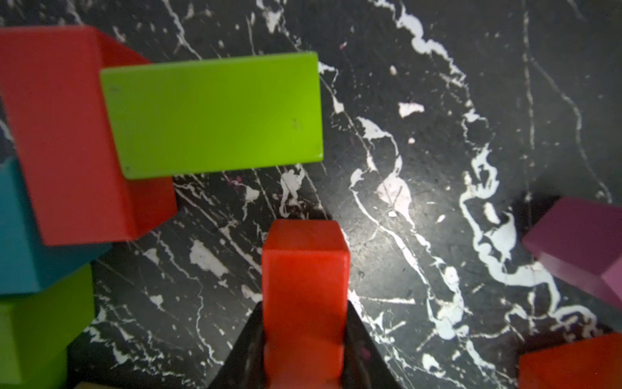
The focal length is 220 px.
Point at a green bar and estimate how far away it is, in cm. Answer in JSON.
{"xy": [214, 114], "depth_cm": 6.3}
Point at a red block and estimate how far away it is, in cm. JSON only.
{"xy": [304, 263], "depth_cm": 6.9}
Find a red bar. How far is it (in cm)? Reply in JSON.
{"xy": [67, 141], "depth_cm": 5.9}
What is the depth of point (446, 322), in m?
0.112
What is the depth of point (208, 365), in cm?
11.0
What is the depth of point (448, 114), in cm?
9.1
